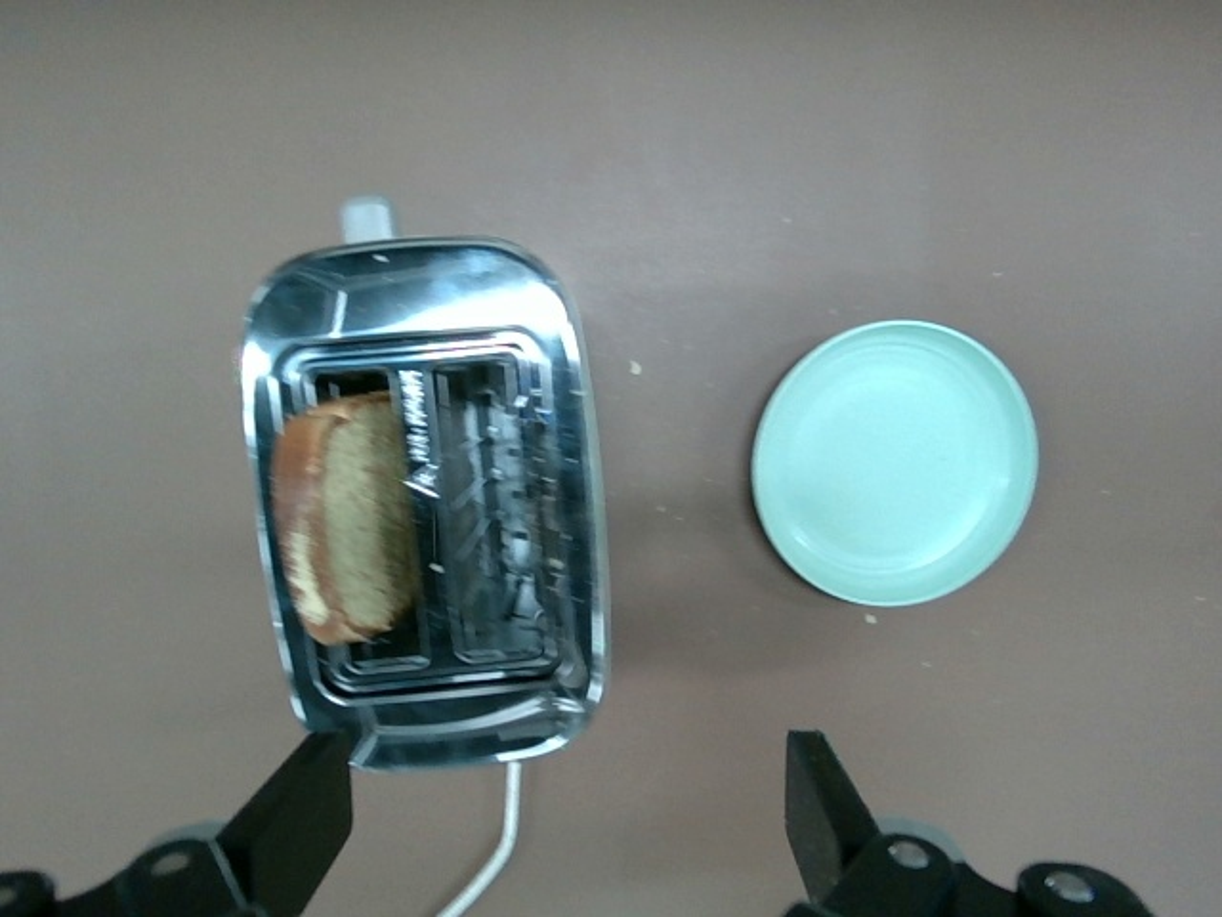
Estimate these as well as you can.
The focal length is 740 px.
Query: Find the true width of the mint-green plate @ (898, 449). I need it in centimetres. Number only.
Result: 20.1
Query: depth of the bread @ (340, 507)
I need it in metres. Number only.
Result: 0.309
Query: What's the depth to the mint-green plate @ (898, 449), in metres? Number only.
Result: 0.524
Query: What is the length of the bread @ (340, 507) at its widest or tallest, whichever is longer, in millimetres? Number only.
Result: 103
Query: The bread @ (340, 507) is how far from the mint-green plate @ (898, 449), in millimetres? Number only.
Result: 383
